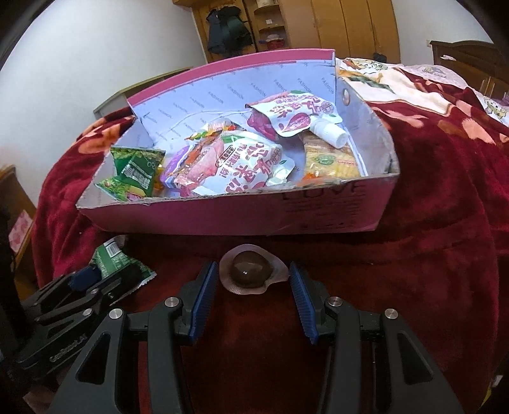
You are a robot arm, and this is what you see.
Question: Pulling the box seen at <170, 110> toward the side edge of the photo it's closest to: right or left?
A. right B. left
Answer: B

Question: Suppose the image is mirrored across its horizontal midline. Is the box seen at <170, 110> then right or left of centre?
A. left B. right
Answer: A

